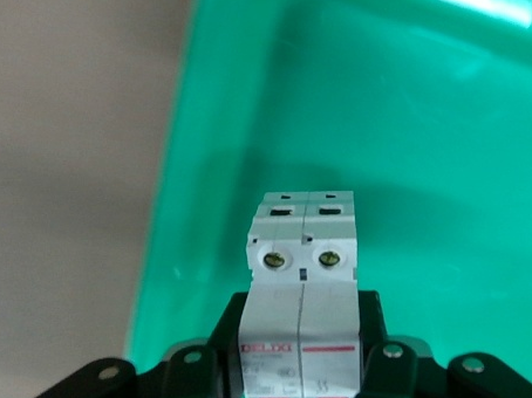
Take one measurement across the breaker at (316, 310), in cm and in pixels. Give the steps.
True span ≈ 3.4 cm
Edge pixels: (244, 310), (357, 310)
Span in the image = 357 − 244 = 113 px
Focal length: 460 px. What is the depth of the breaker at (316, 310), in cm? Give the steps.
Distance from the camera = focal length × true span / span in the image = 460 × 3.4 / 113 = 13.8 cm
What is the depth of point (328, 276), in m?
0.15
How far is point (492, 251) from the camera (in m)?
0.22
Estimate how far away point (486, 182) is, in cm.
20.9
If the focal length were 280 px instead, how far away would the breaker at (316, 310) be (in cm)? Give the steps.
Distance from the camera = focal length × true span / span in the image = 280 × 3.4 / 113 = 8.4 cm
